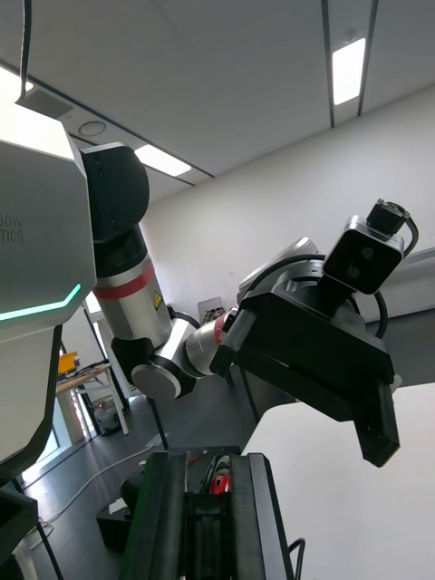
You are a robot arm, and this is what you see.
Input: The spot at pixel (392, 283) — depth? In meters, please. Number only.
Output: 4.86
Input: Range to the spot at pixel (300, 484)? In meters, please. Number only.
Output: 0.70
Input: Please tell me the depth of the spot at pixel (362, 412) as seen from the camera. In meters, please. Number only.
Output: 0.24
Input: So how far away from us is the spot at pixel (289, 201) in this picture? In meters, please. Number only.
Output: 5.36
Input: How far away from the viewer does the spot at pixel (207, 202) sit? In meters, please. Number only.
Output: 5.95
